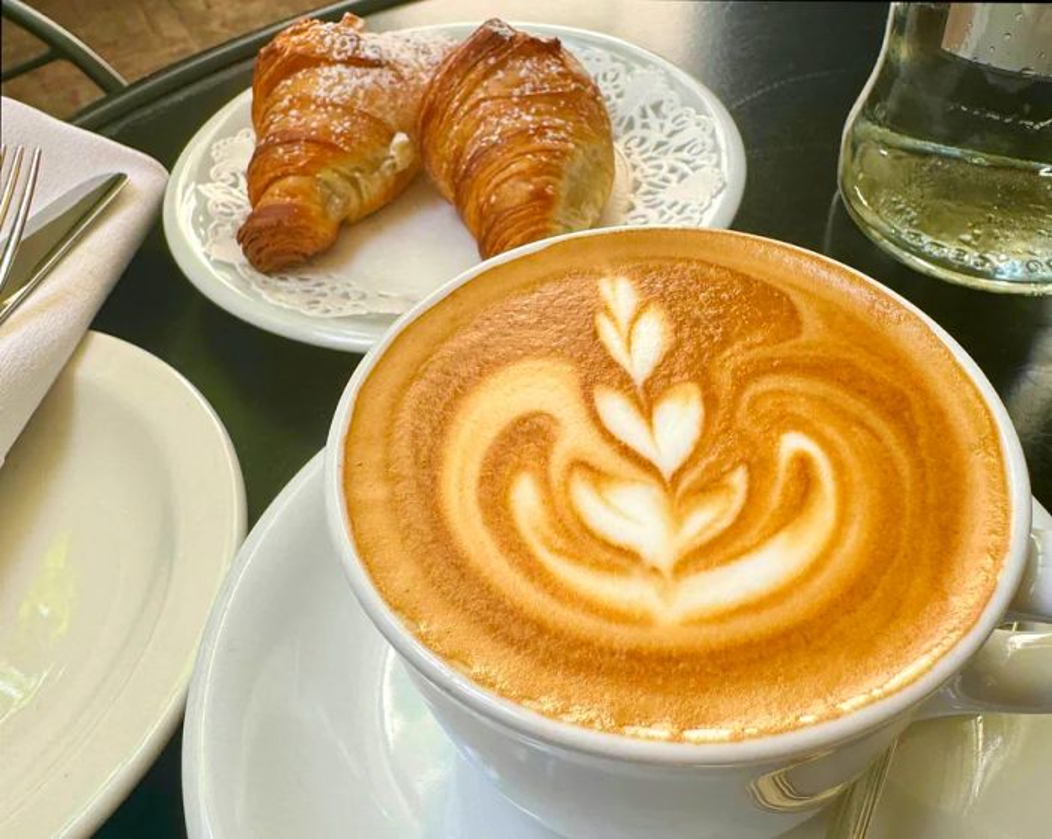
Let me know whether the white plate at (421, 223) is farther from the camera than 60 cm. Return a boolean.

false

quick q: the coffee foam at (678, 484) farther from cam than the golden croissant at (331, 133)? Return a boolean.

false

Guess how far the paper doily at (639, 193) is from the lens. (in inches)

17.0

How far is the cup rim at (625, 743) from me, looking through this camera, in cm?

23.6

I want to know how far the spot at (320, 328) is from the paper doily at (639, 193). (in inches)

4.2

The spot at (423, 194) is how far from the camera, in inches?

17.8

